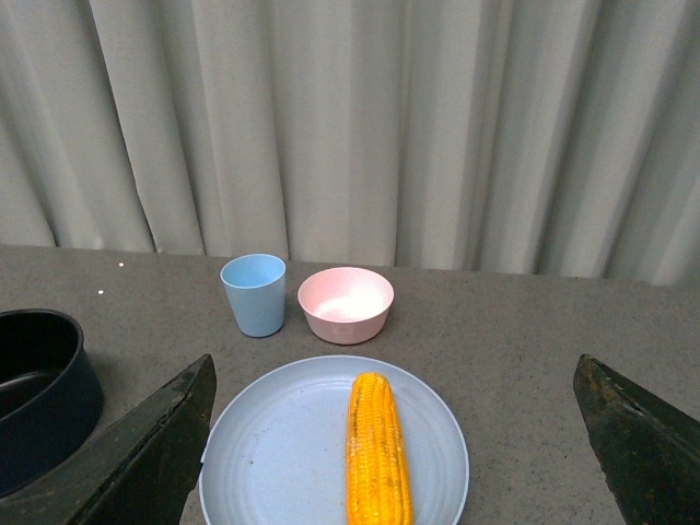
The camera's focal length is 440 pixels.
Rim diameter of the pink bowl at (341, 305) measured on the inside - 11.6 cm
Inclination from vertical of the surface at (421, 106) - 2 degrees
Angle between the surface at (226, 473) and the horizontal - 39 degrees
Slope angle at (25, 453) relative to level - 79 degrees
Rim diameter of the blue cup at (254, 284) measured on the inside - 7.3 cm
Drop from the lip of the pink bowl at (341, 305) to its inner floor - 4.3 cm
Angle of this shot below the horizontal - 29 degrees
